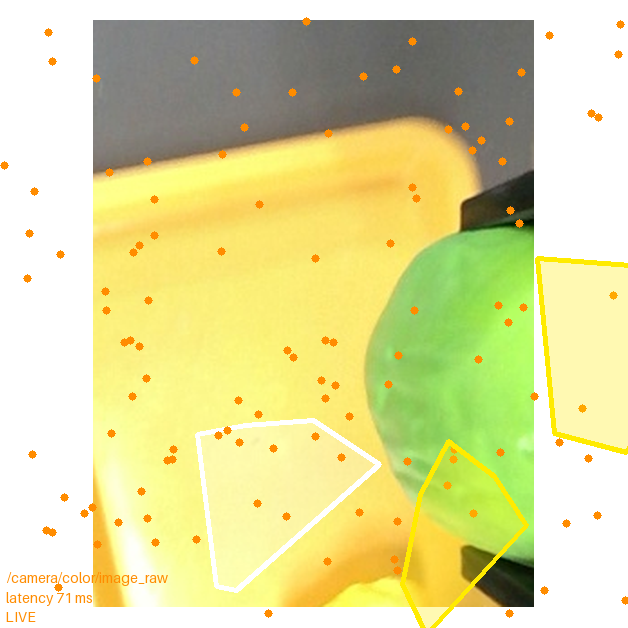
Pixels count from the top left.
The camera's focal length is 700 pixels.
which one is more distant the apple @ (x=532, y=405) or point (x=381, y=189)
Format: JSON {"value": "point (x=381, y=189)"}
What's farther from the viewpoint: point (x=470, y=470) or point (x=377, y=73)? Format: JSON {"value": "point (x=377, y=73)"}
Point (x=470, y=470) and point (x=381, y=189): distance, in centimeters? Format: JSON {"value_cm": 30}
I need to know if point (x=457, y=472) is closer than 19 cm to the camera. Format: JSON {"value": true}
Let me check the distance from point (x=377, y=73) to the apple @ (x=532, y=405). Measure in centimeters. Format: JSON {"value_cm": 34}
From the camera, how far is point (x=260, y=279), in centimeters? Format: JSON {"value_cm": 39}
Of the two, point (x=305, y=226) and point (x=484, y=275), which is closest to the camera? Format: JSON {"value": "point (x=484, y=275)"}
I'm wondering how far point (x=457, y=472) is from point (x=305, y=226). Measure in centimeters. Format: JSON {"value_cm": 29}
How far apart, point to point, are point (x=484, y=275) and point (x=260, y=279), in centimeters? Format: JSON {"value_cm": 28}
